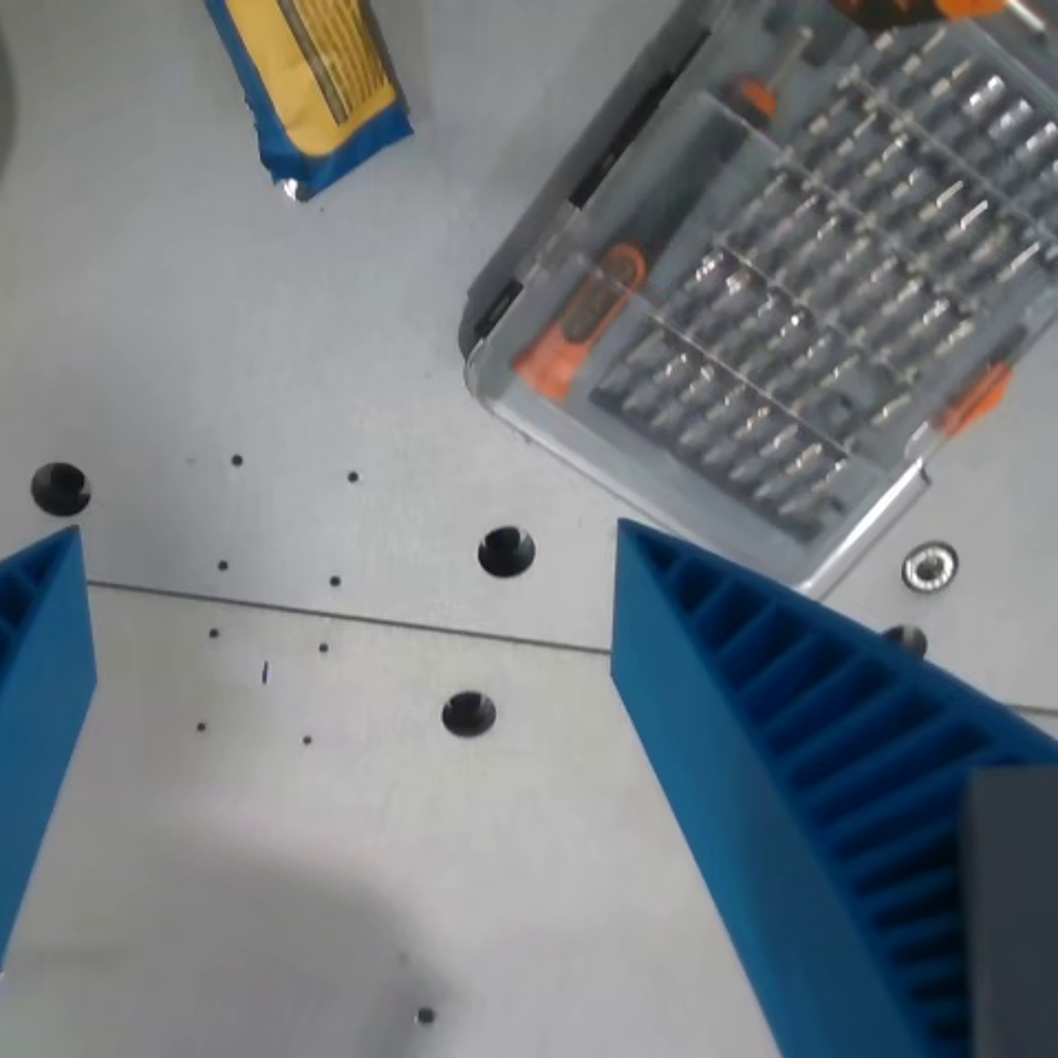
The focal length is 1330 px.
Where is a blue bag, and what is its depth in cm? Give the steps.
Pixel: (311, 87)
Edges: (248, 103), (387, 53)
Span in pixels = √((387 - 248)² + (103 - 53)²) = 148 px
Real span ≈ 3.7 cm
Distance = focal length · real span / span in pixels = 1330 · 3.7 / 148 = 33.2 cm
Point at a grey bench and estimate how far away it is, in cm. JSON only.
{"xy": [307, 355], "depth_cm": 39.2}
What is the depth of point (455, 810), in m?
0.460
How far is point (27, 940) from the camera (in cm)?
48.0
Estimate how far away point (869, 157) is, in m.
0.354
